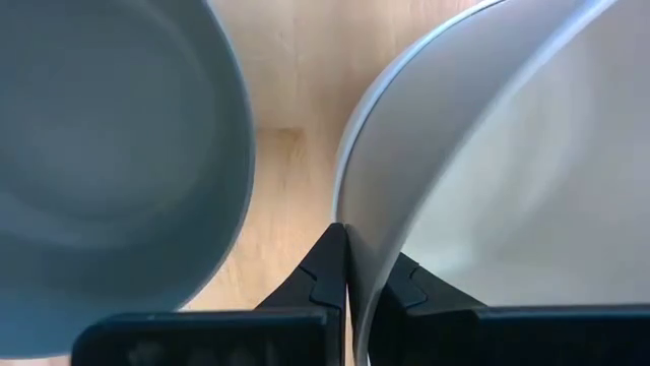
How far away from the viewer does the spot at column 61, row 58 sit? 138 mm
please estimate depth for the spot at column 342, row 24 152 mm
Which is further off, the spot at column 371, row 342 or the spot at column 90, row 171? The spot at column 90, row 171
